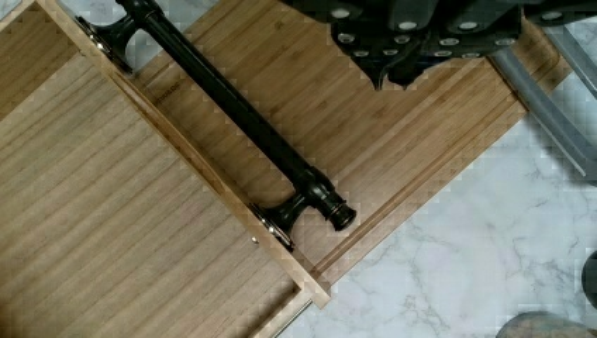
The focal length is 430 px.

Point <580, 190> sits 42.4 cm from the camera.
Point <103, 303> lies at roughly 41.3 cm from the camera.
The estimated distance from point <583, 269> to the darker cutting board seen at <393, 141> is 21.6 cm.
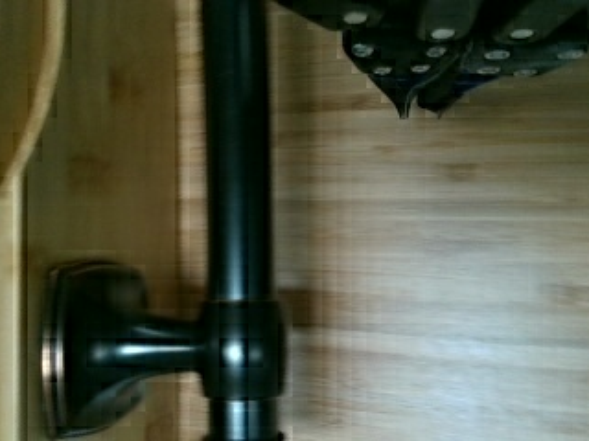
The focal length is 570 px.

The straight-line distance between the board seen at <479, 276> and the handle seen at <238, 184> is 9.7 cm.
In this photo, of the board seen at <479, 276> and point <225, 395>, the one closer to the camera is point <225, 395>.
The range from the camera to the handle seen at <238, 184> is 16.9 cm.
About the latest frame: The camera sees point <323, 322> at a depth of 22.1 cm.
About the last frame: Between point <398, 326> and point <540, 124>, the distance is 9.0 cm.
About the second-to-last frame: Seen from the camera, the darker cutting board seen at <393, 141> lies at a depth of 42.6 cm.
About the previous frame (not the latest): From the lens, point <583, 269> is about 41.2 cm away.
